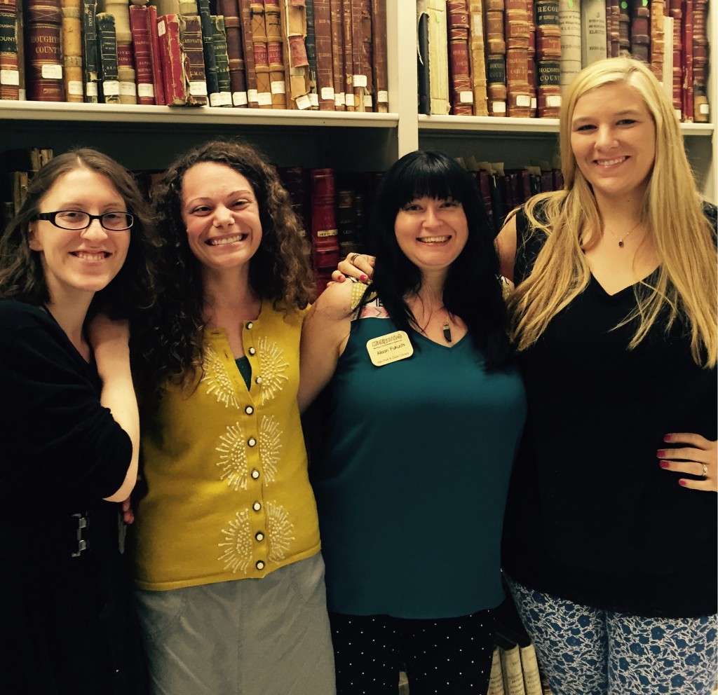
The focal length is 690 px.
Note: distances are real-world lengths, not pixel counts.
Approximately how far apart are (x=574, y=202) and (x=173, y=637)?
1279 mm

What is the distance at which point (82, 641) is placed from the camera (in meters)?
1.22

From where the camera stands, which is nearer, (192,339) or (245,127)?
(192,339)

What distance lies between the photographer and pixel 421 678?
1580 millimetres

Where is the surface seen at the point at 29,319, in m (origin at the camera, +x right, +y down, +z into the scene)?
(-0.53, -0.04, 1.11)

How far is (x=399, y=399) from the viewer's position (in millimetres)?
1465

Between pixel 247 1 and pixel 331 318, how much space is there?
799 mm

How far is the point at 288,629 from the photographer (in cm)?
143

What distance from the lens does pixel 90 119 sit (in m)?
1.54

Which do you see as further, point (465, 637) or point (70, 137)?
point (70, 137)

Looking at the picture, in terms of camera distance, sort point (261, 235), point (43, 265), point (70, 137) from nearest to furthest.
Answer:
point (43, 265), point (261, 235), point (70, 137)

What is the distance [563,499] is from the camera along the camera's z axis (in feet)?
4.98

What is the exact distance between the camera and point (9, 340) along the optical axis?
1.08 meters

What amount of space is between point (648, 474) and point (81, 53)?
153 centimetres

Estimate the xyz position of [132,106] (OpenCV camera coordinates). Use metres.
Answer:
(-0.51, -0.54, 1.55)

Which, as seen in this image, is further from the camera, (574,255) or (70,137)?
(70,137)

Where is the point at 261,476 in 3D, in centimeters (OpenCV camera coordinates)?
(-20, 26, 141)

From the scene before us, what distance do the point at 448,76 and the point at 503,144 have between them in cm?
68

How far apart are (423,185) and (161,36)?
682 mm

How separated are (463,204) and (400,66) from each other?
1.64 feet

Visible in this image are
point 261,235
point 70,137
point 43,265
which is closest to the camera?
point 43,265

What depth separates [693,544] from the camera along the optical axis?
1468 millimetres

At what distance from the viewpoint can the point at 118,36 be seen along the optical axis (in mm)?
1558
